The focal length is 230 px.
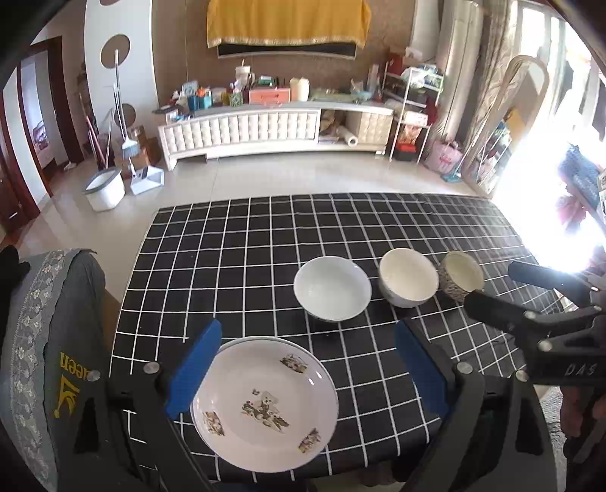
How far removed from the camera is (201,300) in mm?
371

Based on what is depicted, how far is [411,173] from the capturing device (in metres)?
1.634

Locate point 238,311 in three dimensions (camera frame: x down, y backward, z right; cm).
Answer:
(9.5, -36.5, -11.3)

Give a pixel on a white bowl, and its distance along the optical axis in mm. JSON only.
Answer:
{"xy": [332, 288], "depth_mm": 384}

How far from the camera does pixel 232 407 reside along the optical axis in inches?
9.72

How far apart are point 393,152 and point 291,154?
846 mm

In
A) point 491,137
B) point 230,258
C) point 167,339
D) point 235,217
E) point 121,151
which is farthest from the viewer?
point 491,137

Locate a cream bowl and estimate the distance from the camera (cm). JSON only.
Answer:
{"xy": [408, 277], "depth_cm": 40.9}

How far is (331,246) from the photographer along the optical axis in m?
0.472

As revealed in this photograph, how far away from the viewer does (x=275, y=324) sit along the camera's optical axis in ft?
1.169

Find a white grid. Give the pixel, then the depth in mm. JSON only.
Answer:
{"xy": [265, 242], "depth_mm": 468}

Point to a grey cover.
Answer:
(49, 341)

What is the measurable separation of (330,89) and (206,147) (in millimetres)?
1014

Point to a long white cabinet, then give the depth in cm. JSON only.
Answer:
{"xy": [273, 129], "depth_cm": 144.3}

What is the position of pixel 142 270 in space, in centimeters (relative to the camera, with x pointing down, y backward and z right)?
(3.5, -39.6, -34.3)

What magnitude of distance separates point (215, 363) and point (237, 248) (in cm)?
24.3

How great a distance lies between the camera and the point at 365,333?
353mm

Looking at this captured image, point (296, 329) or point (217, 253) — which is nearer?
point (296, 329)

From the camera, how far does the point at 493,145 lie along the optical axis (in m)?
1.691

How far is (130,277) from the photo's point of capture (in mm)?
380

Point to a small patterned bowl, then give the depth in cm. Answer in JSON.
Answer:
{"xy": [461, 275], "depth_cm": 39.9}

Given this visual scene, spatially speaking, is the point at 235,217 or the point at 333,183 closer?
the point at 235,217

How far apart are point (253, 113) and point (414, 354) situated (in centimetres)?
162.5
